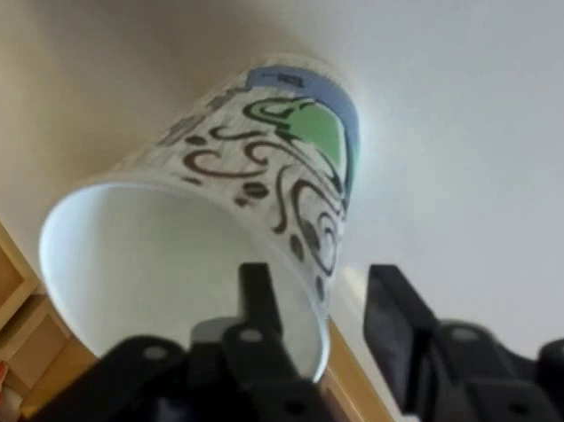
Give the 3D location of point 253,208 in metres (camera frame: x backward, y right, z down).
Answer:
(-0.162, -0.007, -0.001)

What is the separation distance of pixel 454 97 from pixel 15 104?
20.2 cm

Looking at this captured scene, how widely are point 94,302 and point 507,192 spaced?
0.160m

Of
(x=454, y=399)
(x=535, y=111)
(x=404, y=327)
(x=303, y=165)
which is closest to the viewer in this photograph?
(x=454, y=399)

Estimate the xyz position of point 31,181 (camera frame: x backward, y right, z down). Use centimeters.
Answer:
(-33.6, -13.4, -1.6)

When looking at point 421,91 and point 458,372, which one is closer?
point 458,372

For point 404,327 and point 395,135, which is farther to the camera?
point 395,135

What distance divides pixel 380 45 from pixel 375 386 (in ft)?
0.597

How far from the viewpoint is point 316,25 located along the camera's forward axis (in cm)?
24.4

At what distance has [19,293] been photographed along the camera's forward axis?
1.216 feet

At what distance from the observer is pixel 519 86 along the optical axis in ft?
0.771

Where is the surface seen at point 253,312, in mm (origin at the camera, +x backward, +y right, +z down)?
(-140, -6, 22)

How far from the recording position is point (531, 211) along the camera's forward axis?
26.1 cm

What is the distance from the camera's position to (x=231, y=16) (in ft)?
0.823

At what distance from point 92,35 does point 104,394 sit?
208 mm

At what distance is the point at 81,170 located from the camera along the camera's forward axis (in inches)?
12.68

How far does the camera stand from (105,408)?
0.327 feet

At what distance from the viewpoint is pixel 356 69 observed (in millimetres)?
249

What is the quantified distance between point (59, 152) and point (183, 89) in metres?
0.084

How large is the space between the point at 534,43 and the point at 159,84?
14.4 centimetres

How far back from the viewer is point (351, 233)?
0.294 metres

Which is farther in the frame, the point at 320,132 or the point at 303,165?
the point at 320,132

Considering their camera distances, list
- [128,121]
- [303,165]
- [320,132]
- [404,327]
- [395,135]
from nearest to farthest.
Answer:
[404,327]
[303,165]
[320,132]
[395,135]
[128,121]
